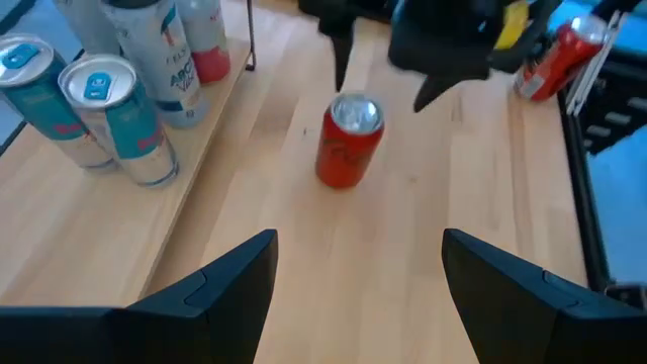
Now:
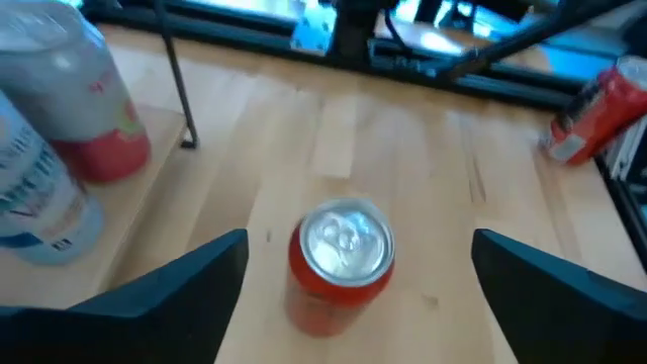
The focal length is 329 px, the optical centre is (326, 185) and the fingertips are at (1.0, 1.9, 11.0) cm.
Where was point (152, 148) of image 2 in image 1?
[230, 65]
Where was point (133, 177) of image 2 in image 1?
[221, 83]
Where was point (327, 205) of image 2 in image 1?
[348, 93]
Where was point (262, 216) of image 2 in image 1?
[300, 119]
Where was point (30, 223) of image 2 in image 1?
[181, 96]
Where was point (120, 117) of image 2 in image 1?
[220, 39]
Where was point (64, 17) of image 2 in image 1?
out of view
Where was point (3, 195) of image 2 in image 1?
[176, 73]
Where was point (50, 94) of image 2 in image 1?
[190, 22]
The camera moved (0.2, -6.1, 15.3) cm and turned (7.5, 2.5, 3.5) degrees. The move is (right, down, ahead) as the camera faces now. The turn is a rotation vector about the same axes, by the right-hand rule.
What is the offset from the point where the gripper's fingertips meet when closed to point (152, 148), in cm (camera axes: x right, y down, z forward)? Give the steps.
Same point in image 1: (230, 65)
Lens distortion: small
Corrected for the turn = (230, 65) rotated by (-7.5, -2.5, -3.5) degrees = (212, 117)
Disparity in x = 212 - 152 = 60 px
Pixels from centre = 212 - 326 = -114 px
Depth = (focal length * move right - pixels from centre * move ahead) / disparity = (329 * 0.2 - (-114) * 15.3) / 60 = (65.8 - (-1744.2)) / 60 = 1810 / 60 = 30.2 cm
Right of the camera ~ -16.2 cm
Down from the camera ~ -3.5 cm
From the fingertips = (right, down, depth) - fingertips = (-16.2, -3.5, 30.2) - (1.0, 1.9, 11.0) = (-17.2, -5.4, 19.2) cm
Would closing now pinch that exact spot? no
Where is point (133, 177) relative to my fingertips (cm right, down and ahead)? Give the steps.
Same point in image 1: (221, 83)
Lens distortion: small
Corrected for the turn = (221, 83) rotated by (-7.5, -2.5, -3.5) degrees = (204, 134)
Disparity in x = 204 - 133 = 71 px
Pixels from centre = 204 - 326 = -122 px
Depth = (focal length * move right - pixels from centre * move ahead) / disparity = (329 * 0.2 - (-122) * 15.3) / 71 = (65.8 - (-1866.6)) / 71 = 1932.4 / 71 = 27.2 cm
Right of the camera ~ -16.1 cm
Down from the camera ~ -0.7 cm
From the fingertips = (right, down, depth) - fingertips = (-16.1, -0.7, 27.2) - (1.0, 1.9, 11.0) = (-17.1, -2.6, 16.2) cm
Would closing now pinch that exact spot? no
